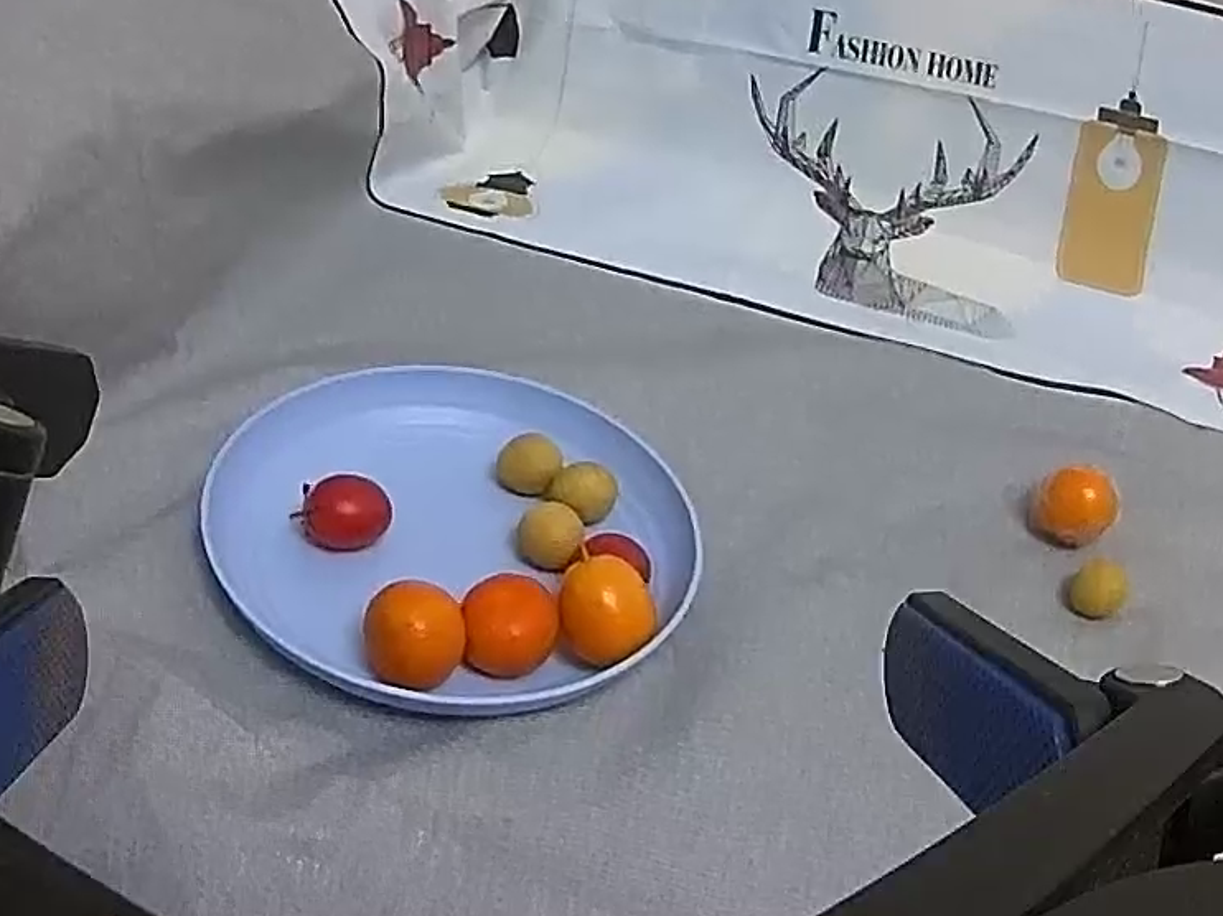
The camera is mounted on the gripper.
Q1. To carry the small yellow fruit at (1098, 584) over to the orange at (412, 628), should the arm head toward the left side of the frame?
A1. yes

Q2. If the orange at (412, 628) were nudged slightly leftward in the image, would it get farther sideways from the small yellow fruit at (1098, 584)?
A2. yes

